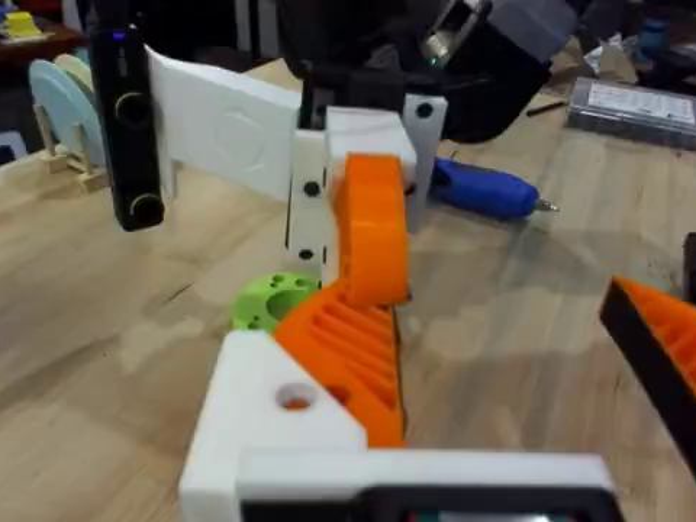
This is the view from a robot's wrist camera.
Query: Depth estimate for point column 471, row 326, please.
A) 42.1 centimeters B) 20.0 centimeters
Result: A
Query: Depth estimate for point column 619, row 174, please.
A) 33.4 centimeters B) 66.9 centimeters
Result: B
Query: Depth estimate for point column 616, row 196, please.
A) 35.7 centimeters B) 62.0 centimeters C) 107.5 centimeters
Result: B
